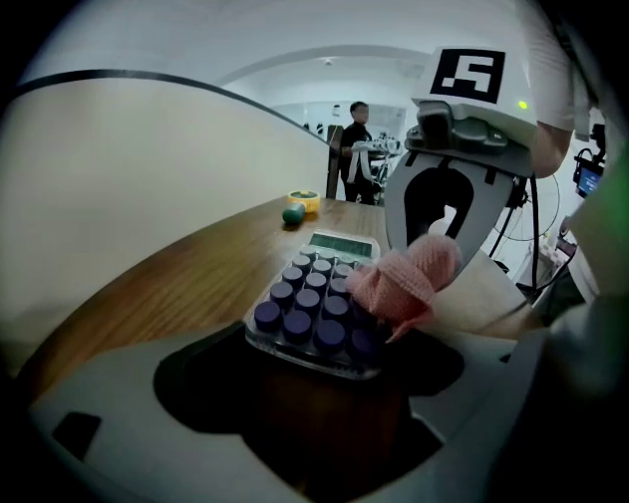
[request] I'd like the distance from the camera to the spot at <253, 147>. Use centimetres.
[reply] 31.5 centimetres or so.
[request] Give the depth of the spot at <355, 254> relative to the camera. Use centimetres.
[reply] Estimated at 16.6 centimetres.
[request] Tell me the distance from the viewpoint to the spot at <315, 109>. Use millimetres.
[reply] 2515 millimetres or so.
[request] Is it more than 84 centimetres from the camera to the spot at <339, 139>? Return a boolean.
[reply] True
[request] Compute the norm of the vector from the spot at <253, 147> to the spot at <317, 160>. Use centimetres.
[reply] My estimate is 51.1 centimetres.
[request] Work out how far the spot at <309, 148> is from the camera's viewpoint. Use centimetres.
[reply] That's 60.7 centimetres.
